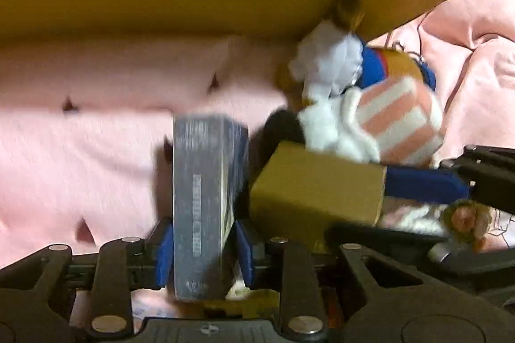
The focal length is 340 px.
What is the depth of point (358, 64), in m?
0.203
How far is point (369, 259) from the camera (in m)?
0.087
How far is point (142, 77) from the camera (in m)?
0.197
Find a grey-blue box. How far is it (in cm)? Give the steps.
Pixel: (205, 207)
Edge pixels: (208, 298), (211, 114)
Span in the image = sqrt((211 - 208)^2 + (298 - 114)^2) = 184 px
Real span ≈ 8.4 cm
Distance = focal length * real span / span in the image = 340 * 8.4 / 184 = 15.5 cm
